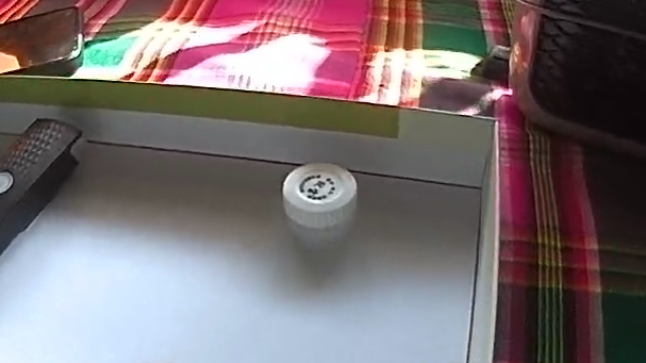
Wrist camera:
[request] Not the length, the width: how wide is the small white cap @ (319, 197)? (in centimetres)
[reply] About 2.6 centimeters across.
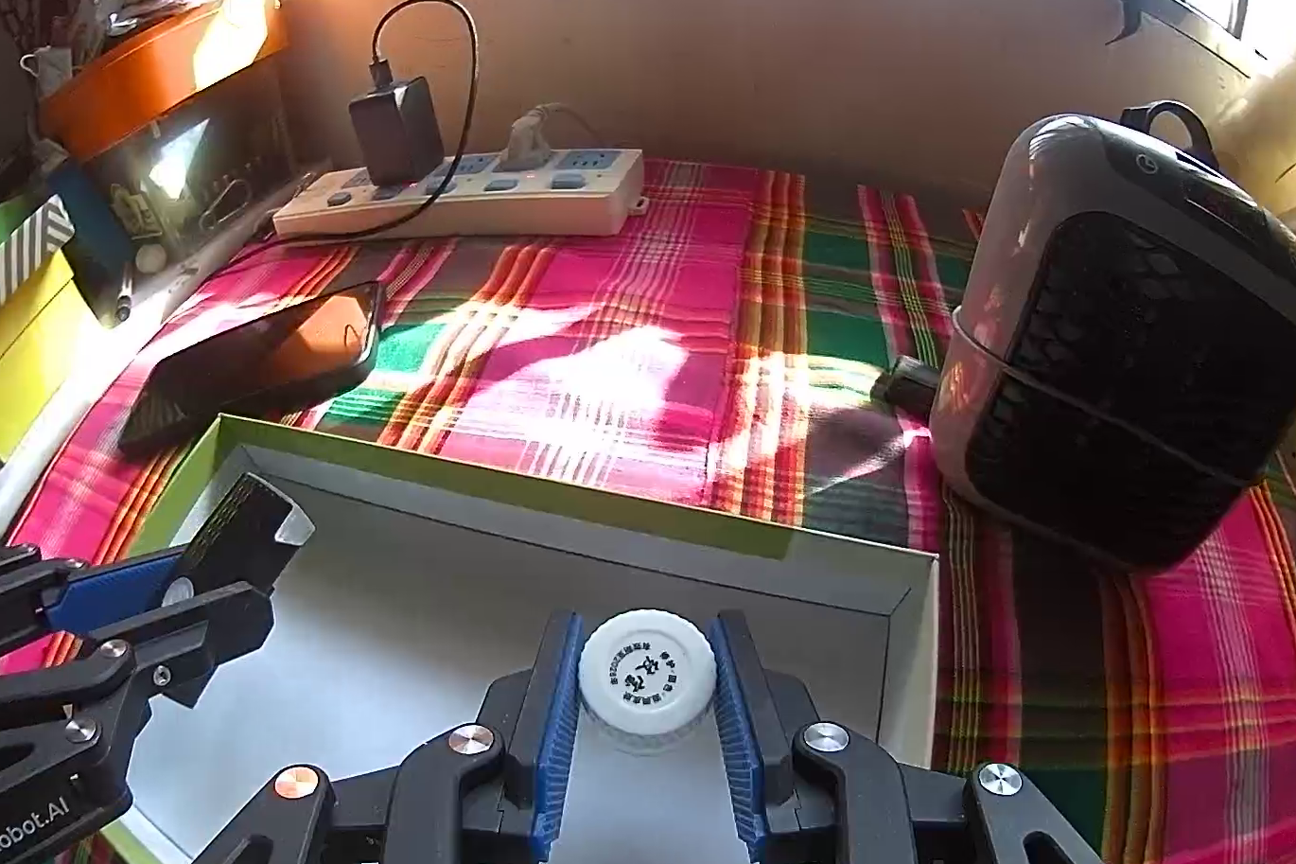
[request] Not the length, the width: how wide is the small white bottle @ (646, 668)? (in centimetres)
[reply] About 2.6 centimeters across.
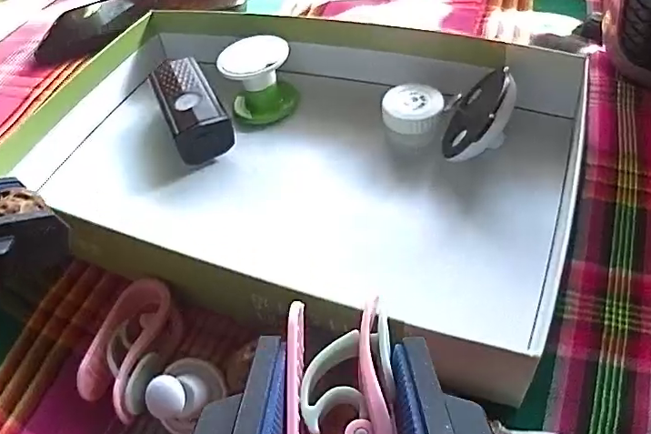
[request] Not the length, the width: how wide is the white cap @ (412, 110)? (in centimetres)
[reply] About 2.6 centimeters across.
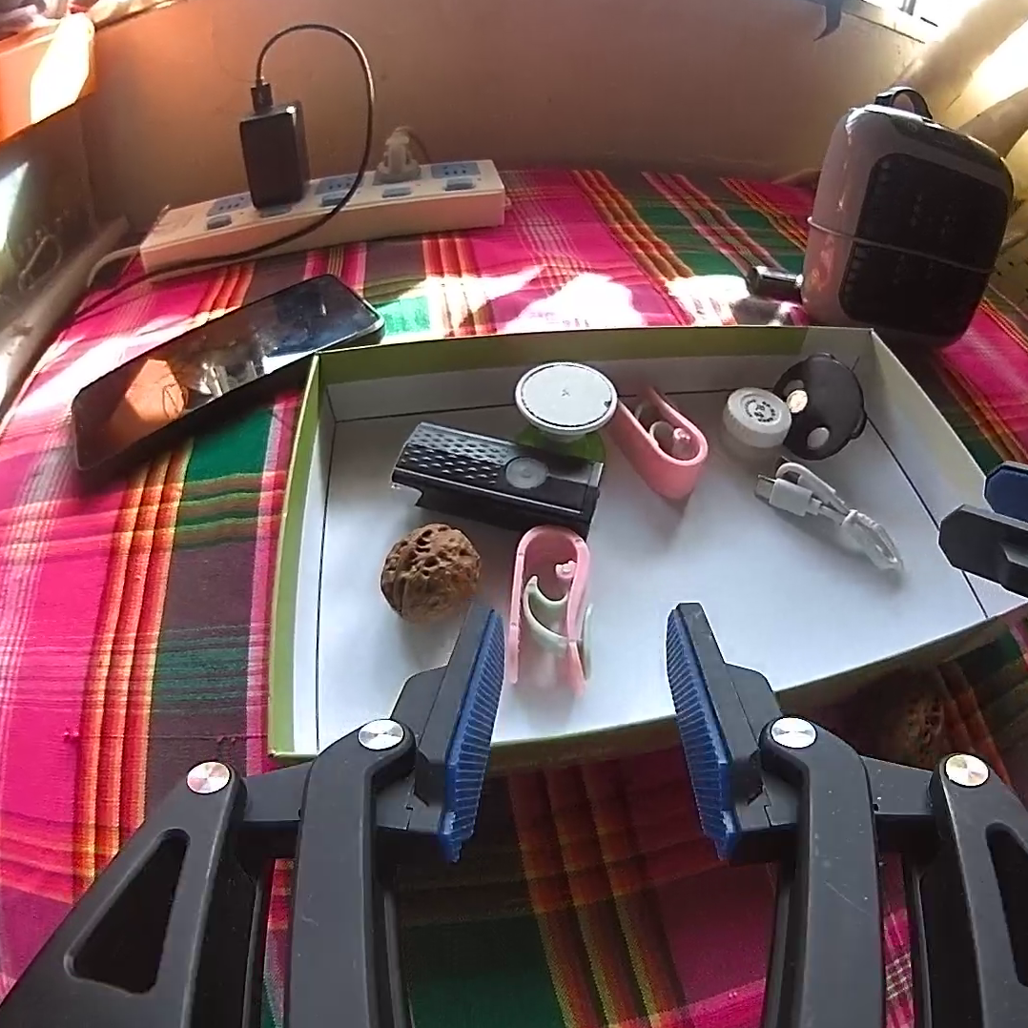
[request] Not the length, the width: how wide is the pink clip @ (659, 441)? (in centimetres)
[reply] About 2.7 centimeters across.
